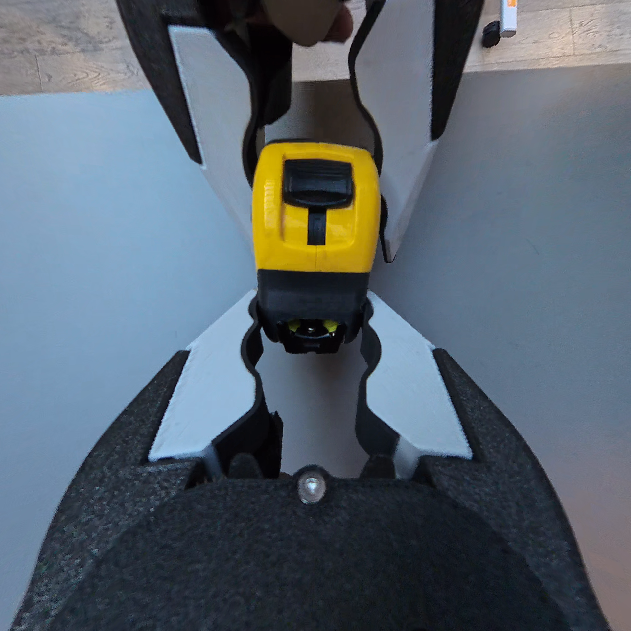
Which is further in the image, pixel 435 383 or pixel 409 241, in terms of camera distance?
pixel 409 241

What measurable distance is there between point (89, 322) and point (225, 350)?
0.150 m

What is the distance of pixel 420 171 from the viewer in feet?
0.352

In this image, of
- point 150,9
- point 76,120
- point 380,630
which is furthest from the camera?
point 76,120

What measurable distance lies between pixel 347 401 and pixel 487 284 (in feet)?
0.436

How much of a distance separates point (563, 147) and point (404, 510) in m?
0.269

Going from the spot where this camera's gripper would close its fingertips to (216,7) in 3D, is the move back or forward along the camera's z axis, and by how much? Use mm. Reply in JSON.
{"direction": "back", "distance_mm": 68}

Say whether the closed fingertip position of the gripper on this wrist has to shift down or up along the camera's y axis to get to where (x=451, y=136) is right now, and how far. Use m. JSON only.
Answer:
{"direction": "up", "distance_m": 0.113}

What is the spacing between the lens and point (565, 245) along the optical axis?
0.195 metres

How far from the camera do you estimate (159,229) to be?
0.588ft

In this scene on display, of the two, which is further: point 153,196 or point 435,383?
point 153,196

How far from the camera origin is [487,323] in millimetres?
194

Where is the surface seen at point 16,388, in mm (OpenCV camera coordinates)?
(-200, 49, 177)

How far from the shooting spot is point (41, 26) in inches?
33.70

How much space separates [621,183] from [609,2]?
148.0 centimetres

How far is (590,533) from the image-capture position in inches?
7.99

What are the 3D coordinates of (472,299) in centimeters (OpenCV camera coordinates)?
(11.4, -1.2, 19.3)

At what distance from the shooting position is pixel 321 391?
0.619 ft

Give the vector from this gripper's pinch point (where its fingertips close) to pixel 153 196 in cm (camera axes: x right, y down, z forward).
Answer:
(-10.9, -6.6, 2.6)

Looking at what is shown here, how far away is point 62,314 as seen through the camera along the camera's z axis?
177mm

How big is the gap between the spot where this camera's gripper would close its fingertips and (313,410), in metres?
0.090

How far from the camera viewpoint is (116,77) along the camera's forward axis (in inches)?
34.28

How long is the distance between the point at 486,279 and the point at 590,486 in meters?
0.179

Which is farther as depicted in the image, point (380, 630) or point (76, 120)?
point (76, 120)

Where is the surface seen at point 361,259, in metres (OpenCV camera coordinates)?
(0.018, -0.022, 0.102)

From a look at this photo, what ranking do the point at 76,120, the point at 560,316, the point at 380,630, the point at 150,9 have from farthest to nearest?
the point at 560,316 → the point at 76,120 → the point at 150,9 → the point at 380,630

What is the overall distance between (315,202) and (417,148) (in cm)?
4.6
